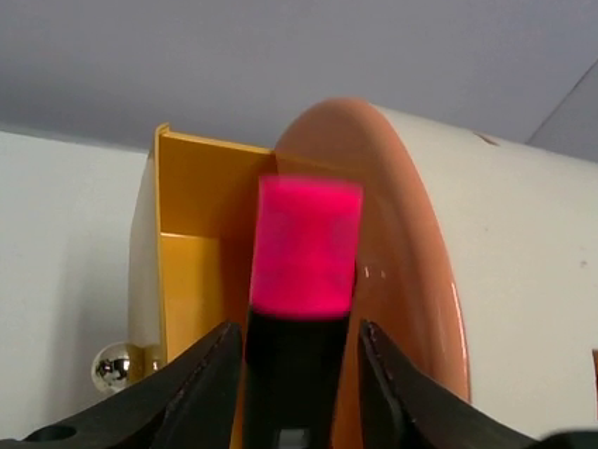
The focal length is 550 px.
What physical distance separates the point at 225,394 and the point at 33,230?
0.341 m

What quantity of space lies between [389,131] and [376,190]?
0.023 metres

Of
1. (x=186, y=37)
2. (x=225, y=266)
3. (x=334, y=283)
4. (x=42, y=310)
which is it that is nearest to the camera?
(x=334, y=283)

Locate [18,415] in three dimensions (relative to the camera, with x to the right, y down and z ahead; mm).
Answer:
(-168, 115, 326)

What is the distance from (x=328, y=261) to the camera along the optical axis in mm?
135

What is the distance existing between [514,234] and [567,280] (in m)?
0.024

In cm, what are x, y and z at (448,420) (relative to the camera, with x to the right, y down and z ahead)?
(2.3, 3.0, 8.1)

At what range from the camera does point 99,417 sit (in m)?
0.083

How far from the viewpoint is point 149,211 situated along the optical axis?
249mm

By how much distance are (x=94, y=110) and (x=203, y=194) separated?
0.276 metres

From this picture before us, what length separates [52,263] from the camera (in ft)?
1.320

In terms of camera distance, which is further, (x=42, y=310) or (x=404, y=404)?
(x=42, y=310)

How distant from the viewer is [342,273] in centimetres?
13.8

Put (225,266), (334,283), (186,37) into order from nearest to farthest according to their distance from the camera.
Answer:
(334,283) < (225,266) < (186,37)

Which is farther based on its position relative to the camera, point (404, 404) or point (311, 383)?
point (311, 383)

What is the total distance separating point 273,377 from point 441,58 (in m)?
0.461

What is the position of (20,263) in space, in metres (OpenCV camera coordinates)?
(-0.196, 0.028, 0.393)

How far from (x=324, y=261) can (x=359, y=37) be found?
0.412m

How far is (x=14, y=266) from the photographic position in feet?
1.280

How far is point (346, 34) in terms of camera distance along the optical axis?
1.643ft

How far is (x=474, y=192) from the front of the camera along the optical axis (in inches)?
7.46

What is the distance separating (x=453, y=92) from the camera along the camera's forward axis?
564 mm
